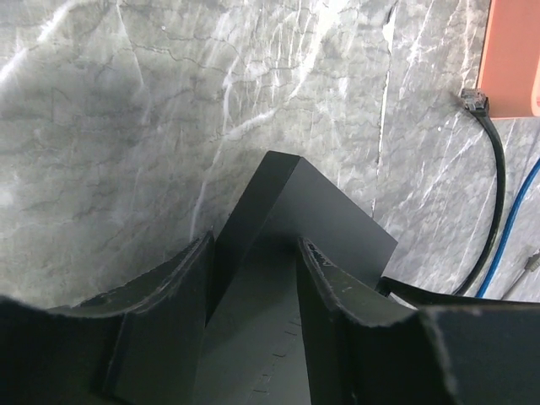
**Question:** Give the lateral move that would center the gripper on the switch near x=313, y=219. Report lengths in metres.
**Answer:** 0.026 m right

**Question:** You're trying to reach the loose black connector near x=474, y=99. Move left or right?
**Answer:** right

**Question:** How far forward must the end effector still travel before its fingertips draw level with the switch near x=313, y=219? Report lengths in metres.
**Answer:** 0.011 m

